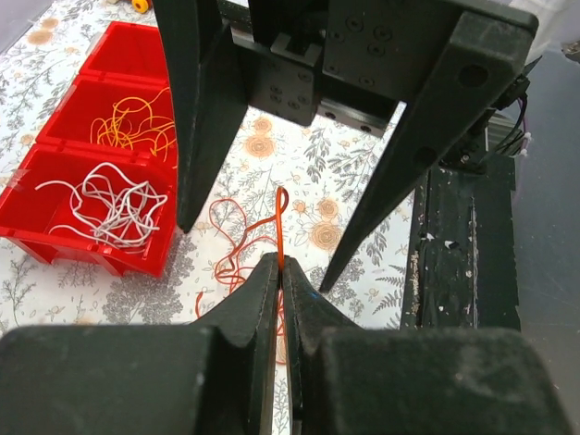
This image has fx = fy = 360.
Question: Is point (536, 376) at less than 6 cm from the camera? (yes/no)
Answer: yes

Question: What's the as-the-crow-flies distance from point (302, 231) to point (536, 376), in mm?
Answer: 445 mm

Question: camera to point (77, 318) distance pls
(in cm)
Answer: 40.0 cm

